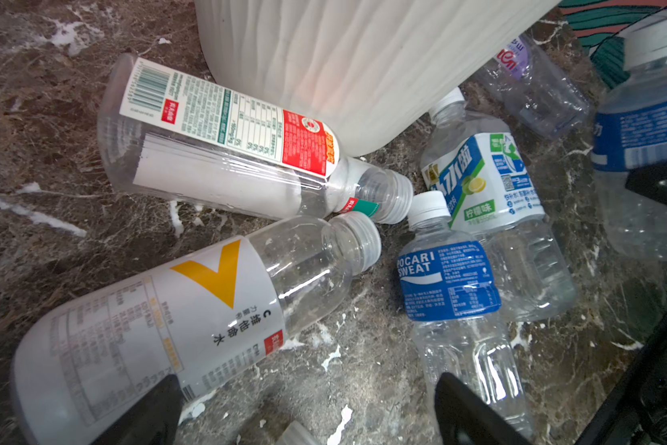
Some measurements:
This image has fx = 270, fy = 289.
Query: Someone faces the lens and wants the white-labelled bottle at (197, 317). Starting from the blue-labelled bottle at (444, 267), which way should they reach, their left or right?
Result: right
Query: To line the white-labelled bottle at (197, 317) up vertically with the blue-labelled bottle at (444, 267) in the picture, must the white-labelled bottle at (197, 317) slide to the left?
Result: no
